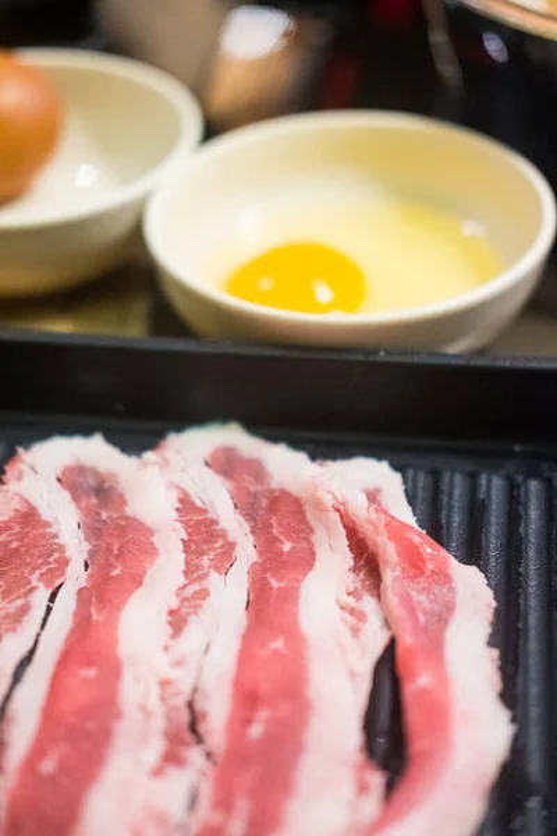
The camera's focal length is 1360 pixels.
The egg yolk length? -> 37 millimeters
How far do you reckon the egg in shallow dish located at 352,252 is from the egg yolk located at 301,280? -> 23 millimeters
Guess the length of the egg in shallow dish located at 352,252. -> 85 millimeters
